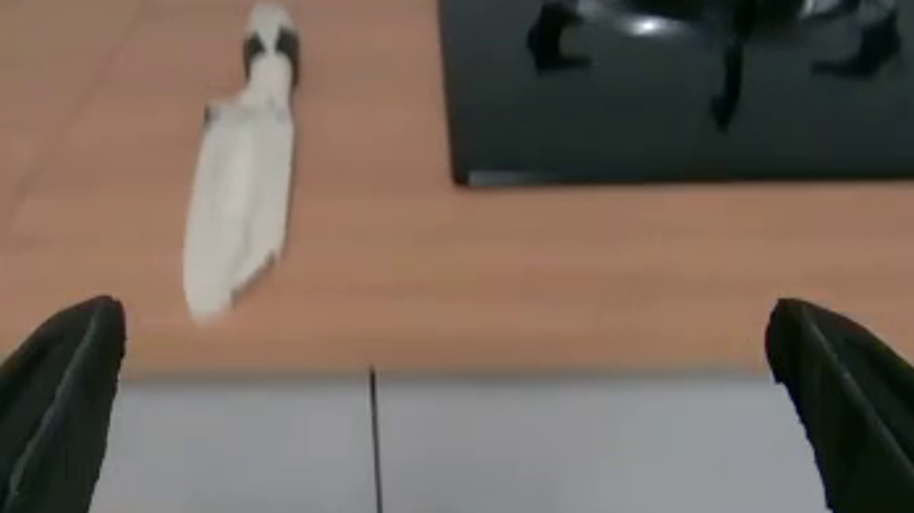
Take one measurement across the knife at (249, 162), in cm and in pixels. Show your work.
True size: about 4.0 cm
Opposite edges: (196, 154), (292, 169)
Size in pixels = sqrt((292 - 196)^2 + (169 - 154)^2) = 97 px
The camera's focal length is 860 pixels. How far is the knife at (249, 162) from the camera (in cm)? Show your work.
Depth = focal length * true size / size in pixels = 860 * 4.0 / 97 = 35.5 cm
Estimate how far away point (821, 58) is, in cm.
43.6
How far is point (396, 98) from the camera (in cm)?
41.4
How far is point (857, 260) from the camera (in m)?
0.331
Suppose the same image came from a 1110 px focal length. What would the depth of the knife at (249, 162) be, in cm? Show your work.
Depth = focal length * true size / size in pixels = 1110 * 4.0 / 97 = 45.8 cm
